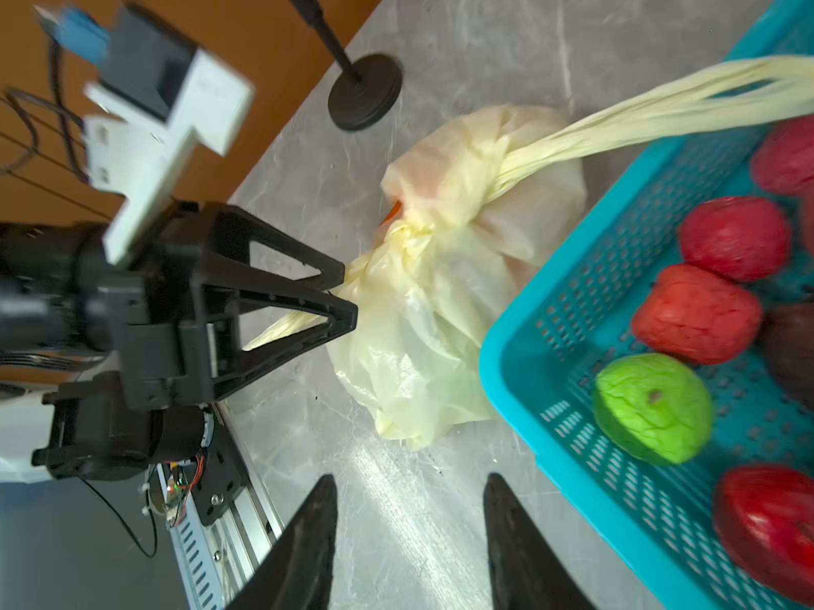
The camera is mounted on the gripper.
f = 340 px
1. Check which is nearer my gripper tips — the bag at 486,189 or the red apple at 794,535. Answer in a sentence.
That would be the bag.
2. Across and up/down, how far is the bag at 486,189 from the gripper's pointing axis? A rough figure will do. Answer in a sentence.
The sideways and vertical offset from the gripper's axis to the bag at 486,189 is 48 mm to the right and 48 mm up.
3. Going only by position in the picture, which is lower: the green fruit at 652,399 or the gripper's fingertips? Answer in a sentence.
The gripper's fingertips are lower in the picture.
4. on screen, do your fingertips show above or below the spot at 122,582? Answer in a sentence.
The fingertips appear above the spot at 122,582 in the picture.
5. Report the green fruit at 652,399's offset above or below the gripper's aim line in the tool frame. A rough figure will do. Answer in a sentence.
The up/down move of the end effector in its own frame that lines it up with the green fruit at 652,399 is 55 mm down.
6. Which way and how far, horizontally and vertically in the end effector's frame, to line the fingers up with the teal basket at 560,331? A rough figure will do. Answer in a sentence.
The in-plane displacement from the gripper axis to the teal basket at 560,331 amounts to 105 mm to the right and 40 mm down.
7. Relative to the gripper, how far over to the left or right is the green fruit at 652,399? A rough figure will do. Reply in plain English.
Roughly 145 mm to the right for the green fruit at 652,399.
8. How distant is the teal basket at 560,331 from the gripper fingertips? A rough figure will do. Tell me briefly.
186 mm, roughly.
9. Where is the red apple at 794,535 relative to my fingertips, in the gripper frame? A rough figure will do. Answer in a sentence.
The fingertips will meet the red apple at 794,535 after a gripper-frame move of 190 mm to the right, 86 mm down and 42 mm forward.
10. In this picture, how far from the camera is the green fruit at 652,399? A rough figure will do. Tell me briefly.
Close to 207 mm.
